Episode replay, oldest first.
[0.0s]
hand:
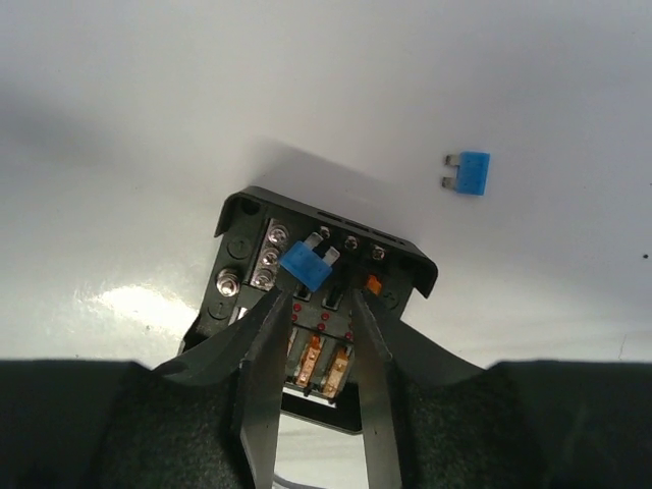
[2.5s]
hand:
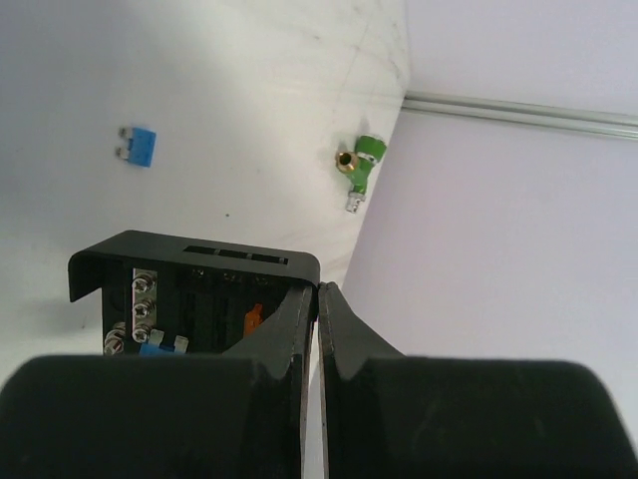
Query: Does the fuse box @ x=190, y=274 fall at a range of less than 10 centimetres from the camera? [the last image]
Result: Nope.
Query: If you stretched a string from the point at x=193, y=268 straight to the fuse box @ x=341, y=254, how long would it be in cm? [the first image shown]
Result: About 7.4 centimetres.
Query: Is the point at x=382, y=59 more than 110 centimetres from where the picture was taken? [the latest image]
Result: Nope.
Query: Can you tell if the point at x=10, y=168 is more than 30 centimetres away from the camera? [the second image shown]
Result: Nope.
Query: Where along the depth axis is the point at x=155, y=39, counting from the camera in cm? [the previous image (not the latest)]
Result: About 16.6 centimetres.
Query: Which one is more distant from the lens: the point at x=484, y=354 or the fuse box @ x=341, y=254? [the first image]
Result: The point at x=484, y=354.
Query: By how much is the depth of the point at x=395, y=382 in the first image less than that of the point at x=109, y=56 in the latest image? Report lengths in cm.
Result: 11.0 centimetres.
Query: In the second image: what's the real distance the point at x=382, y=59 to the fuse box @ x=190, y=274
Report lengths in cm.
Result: About 49.1 centimetres.
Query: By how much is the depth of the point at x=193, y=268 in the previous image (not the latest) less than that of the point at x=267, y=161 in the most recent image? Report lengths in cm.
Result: 13.8 centimetres.
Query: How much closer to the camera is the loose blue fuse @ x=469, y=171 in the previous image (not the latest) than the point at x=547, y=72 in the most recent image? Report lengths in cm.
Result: 40.6 centimetres.
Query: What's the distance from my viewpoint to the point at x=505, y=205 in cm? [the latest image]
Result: About 63.8 centimetres.
